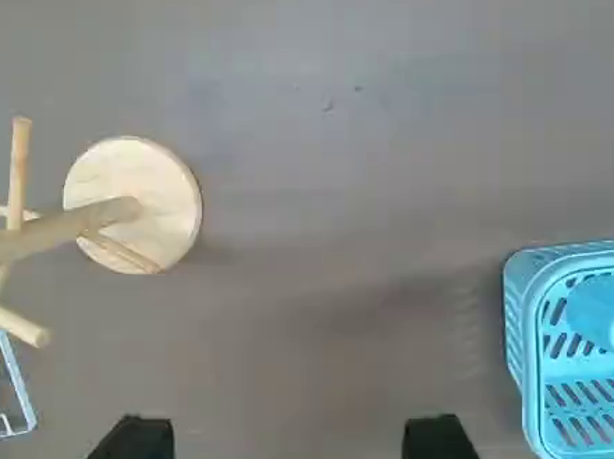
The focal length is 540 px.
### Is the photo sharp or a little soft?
The photo is a little soft, with fine detail slightly blurred.

### distance from point x=244, y=244 to the blue basket at pixel x=531, y=370, in meters? Answer in JSON.
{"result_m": 0.319}

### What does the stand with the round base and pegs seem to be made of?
It seems to be made of light-coloured wood.

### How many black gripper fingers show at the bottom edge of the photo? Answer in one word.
Two

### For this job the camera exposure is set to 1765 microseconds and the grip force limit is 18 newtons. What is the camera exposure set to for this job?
The camera exposure is set to 1765 microseconds.

